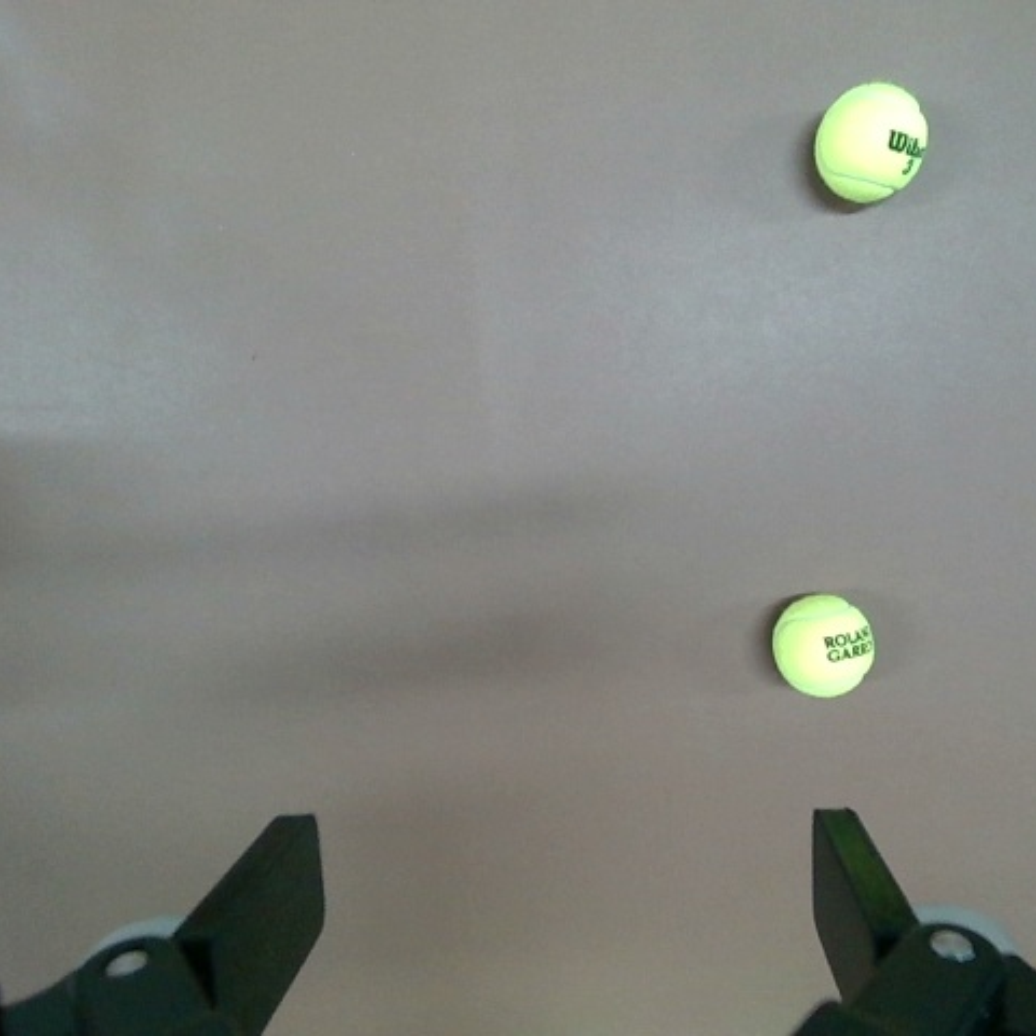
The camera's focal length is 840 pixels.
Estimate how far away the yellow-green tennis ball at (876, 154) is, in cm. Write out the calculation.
Real span ≈ 6.3 cm
Edges: (846, 94), (895, 190)
Span in the image = sqrt((895 - 846)^2 + (190 - 94)^2) = 108 px
Distance = focal length * real span / span in the image = 840 * 6.3 / 108 = 49.0 cm
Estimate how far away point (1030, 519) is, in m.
0.583
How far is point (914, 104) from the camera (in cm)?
49.6
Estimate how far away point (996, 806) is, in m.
0.618
